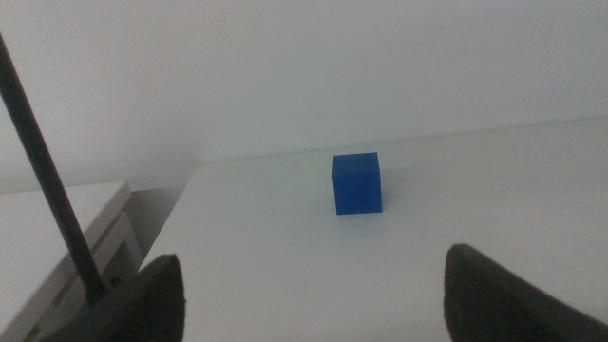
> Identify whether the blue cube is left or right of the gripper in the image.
Right.
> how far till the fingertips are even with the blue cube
About 12.5 inches.
